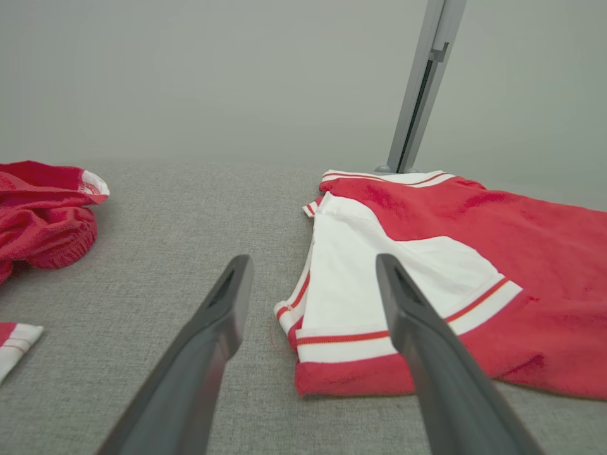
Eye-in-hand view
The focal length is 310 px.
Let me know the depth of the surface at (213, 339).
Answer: 74 millimetres
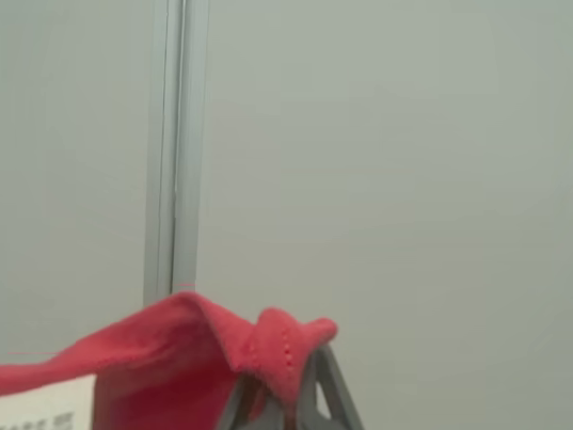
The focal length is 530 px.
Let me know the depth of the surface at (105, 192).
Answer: 711 millimetres
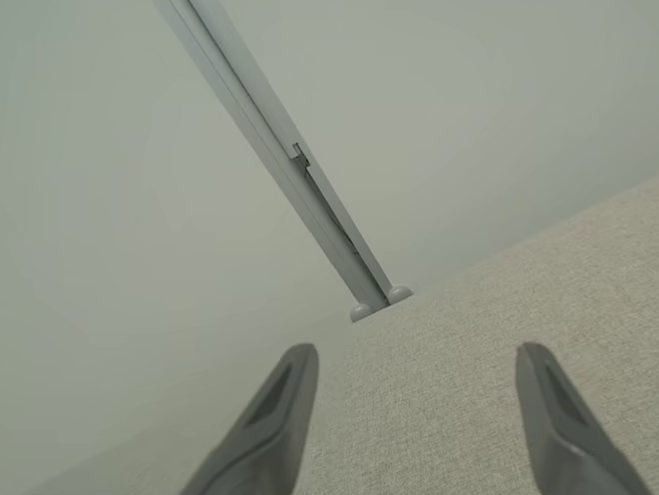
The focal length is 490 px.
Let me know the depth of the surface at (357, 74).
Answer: 683 millimetres
